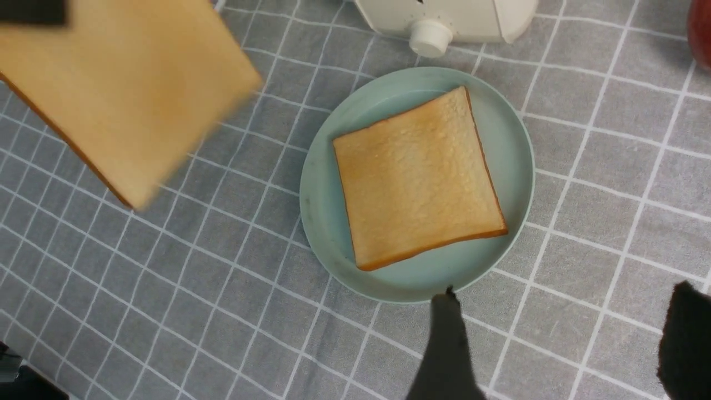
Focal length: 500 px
Question: Can you estimate how wide the plate actually is, in inches?
Answer: 7.4 inches

Question: Please tell me the depth of the plate as seen from the camera. Use inches.
Answer: 15.2 inches

